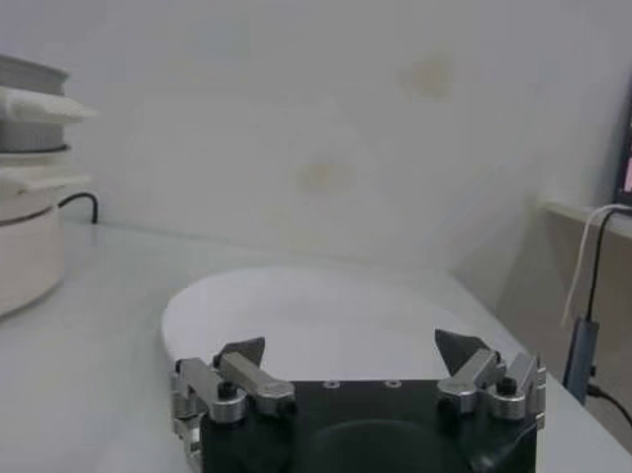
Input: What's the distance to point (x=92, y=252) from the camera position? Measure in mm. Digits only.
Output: 590
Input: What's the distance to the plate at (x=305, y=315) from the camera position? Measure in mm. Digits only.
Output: 475
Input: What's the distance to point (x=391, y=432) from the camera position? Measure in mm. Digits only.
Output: 133
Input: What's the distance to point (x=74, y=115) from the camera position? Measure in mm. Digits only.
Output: 367
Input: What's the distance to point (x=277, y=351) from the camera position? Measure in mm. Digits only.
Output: 395
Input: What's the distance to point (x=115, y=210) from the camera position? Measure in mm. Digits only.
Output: 708
